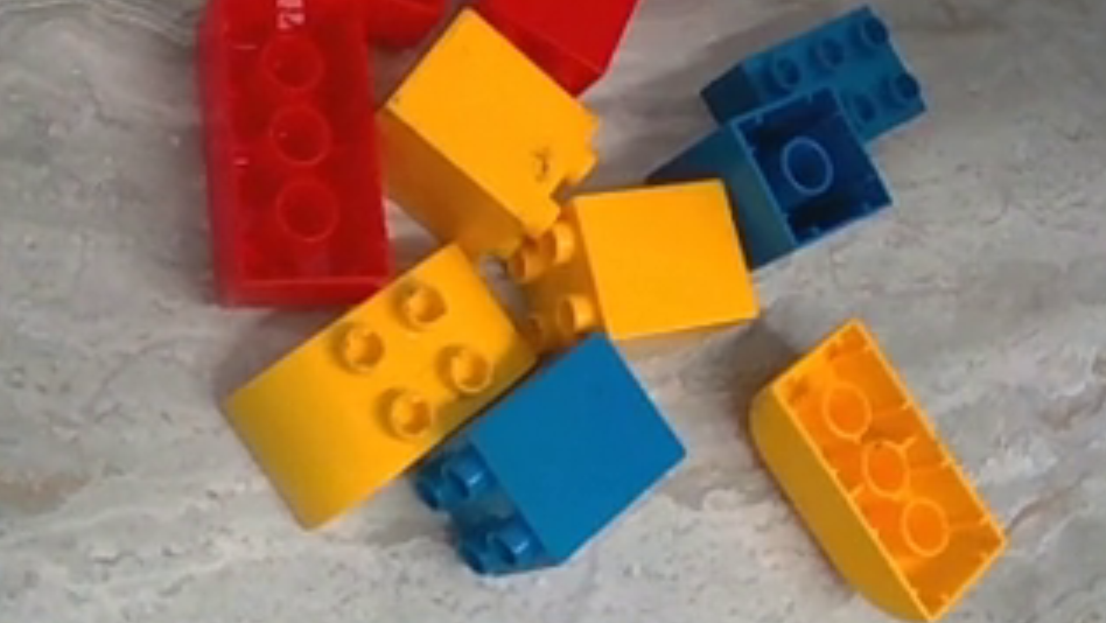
Were this image turned on its side clockwise, would the yellow lego seen at <866, 474> be shown below or above the blue brick seen at <572, 449>?
Answer:
Below
A person stands opposite the camera, facing it. Is 'reach right from the yellow lego seen at <866, 474>' the right advice for getting the blue brick seen at <572, 449>?
Answer:
Yes
